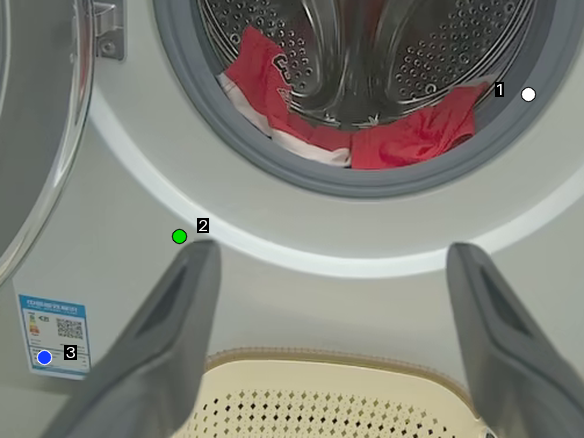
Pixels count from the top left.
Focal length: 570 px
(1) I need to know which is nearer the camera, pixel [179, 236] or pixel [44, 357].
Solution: Pixel [179, 236].
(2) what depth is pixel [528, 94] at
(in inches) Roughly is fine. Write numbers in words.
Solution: Sixteen inches.
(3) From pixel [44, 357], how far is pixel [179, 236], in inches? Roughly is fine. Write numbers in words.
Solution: Nine inches.
